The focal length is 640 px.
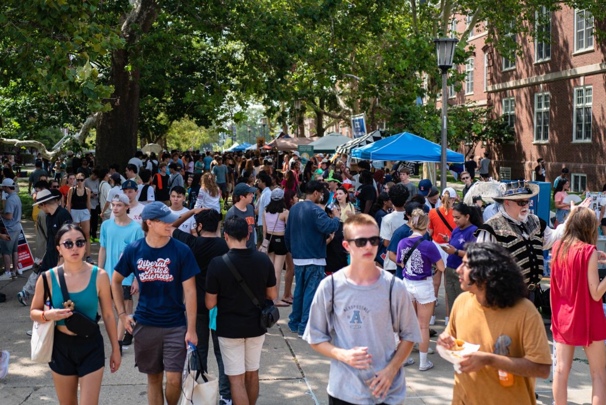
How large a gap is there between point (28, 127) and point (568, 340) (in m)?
29.7

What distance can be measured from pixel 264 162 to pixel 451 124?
6.29 m

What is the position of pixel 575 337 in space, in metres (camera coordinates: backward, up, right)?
(-4.89, -1.03, 2.08)

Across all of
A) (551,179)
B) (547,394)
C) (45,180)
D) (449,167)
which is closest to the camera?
(547,394)

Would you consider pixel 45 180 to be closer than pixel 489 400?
No

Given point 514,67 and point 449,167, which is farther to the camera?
point 514,67

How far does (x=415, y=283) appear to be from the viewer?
6527 mm

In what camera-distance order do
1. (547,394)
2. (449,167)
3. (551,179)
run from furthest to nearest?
(551,179), (449,167), (547,394)

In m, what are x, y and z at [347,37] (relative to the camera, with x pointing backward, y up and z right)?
(-17.05, 4.39, 1.19)

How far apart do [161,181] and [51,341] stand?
33.3 ft

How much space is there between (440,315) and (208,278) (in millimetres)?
4903

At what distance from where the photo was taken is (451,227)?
8031 mm

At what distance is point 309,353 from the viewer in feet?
23.9

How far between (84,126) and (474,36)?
26.7 metres

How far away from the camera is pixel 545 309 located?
841cm

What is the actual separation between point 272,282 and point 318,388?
1.65 meters

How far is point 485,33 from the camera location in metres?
37.4

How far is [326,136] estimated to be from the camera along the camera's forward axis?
101 ft

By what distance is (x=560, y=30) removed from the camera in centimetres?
2913

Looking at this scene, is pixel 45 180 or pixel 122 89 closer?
pixel 45 180

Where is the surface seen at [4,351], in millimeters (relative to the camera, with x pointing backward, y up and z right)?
(-5269, -1224, -2455)

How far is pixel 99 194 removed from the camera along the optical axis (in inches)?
558

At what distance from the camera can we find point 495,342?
10.7ft
